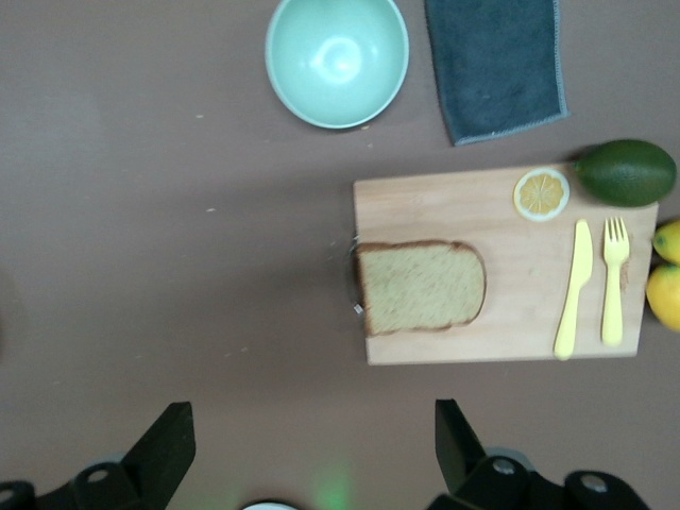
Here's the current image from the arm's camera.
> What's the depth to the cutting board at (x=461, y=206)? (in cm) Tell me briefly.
The distance from the camera to the cutting board at (x=461, y=206) is 46.2 centimetres.
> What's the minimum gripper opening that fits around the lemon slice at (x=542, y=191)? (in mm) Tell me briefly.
Measured across, the lemon slice at (x=542, y=191) comes to 59 millimetres.
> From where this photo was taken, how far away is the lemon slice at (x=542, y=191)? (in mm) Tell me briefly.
The lemon slice at (x=542, y=191) is at a depth of 446 millimetres.
